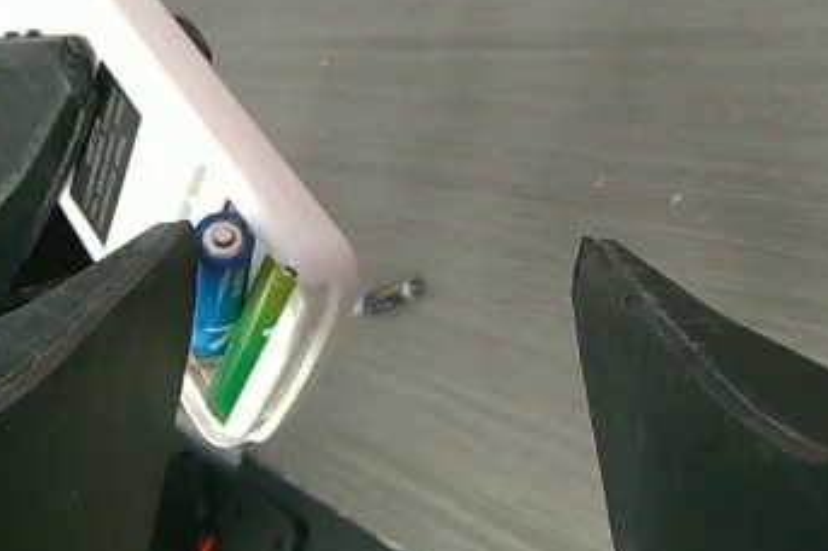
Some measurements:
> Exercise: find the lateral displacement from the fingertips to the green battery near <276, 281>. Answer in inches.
left 0.7 inches
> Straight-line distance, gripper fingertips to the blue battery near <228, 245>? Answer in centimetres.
2.8 centimetres
